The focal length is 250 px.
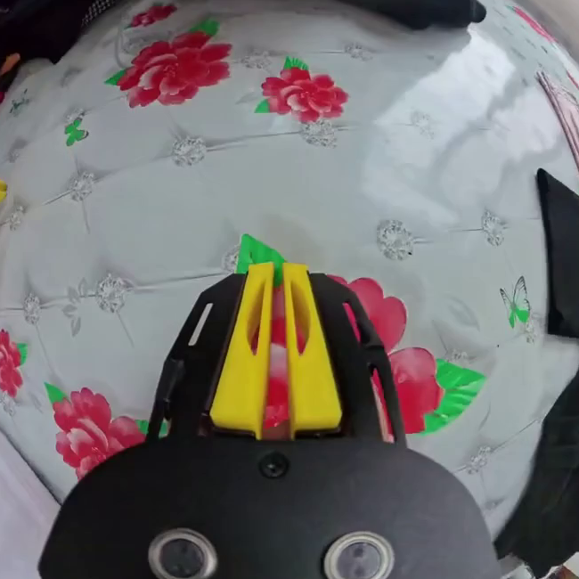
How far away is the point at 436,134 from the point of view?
20.1 cm

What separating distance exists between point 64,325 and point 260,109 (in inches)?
11.02

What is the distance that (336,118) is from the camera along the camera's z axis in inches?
7.75

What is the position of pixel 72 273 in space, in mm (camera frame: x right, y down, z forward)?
(-204, -11, 180)

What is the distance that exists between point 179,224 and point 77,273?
11.6 cm

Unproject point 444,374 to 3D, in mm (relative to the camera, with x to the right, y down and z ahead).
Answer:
(133, 73, 187)

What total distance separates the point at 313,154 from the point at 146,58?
26.3 cm

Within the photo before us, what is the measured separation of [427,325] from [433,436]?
101mm

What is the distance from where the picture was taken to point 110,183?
18.6 centimetres

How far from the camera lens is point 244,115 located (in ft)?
0.64

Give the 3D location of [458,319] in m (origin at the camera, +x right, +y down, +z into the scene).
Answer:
(0.146, 0.027, 0.190)

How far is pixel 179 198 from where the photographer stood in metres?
0.19

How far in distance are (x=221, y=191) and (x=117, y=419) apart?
0.22 metres

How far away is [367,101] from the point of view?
7.86 inches

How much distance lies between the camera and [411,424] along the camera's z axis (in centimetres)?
18.3

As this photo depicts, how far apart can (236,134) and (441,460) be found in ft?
1.15

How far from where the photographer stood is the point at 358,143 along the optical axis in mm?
196

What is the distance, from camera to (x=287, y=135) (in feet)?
0.64
